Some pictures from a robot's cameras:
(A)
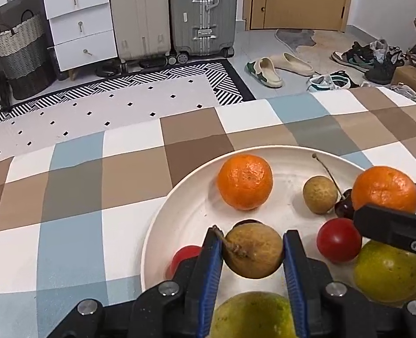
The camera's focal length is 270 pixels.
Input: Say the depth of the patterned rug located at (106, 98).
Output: 119.6 centimetres
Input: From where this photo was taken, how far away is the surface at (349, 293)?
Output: 7.0 centimetres
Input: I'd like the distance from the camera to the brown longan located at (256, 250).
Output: 10.7 centimetres
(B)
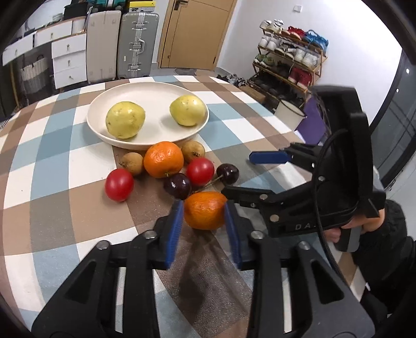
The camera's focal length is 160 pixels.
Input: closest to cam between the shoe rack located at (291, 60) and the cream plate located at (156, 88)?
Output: The cream plate
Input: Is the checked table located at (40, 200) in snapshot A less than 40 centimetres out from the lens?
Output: Yep
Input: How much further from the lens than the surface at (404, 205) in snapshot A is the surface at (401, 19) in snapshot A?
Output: 121.4 centimetres
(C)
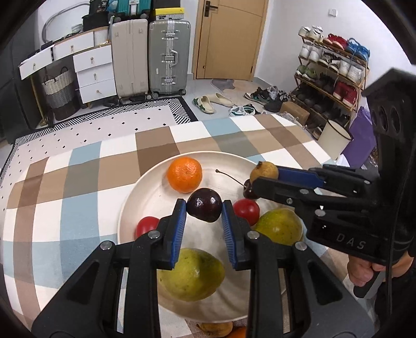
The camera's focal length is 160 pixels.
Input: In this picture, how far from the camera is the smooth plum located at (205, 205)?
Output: 11.5 centimetres
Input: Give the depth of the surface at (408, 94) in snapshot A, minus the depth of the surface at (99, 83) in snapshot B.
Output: -17.5 centimetres
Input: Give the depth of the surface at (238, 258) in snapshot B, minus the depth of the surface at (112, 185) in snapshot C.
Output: -12.4 centimetres
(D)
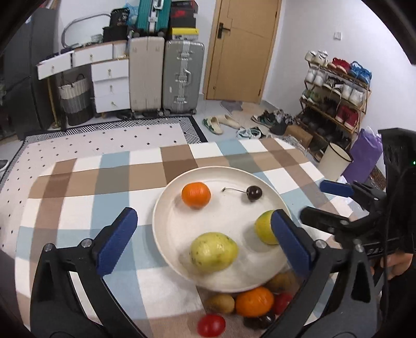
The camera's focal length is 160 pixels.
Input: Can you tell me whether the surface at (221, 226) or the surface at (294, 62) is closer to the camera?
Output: The surface at (221, 226)
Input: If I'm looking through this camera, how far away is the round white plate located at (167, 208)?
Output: 21.2 centimetres
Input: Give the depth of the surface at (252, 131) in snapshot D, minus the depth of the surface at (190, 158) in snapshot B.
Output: 98.3 centimetres
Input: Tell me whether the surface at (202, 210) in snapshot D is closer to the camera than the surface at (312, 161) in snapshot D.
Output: Yep
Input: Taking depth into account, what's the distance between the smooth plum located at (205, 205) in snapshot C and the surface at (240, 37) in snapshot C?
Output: 219.8 centimetres
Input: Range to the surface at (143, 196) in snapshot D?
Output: 23.7 centimetres
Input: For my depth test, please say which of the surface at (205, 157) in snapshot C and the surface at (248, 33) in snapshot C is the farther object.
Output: The surface at (248, 33) in snapshot C
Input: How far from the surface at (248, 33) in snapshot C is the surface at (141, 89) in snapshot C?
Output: 155.9 centimetres
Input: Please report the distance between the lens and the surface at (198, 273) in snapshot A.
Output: 9.1 centimetres
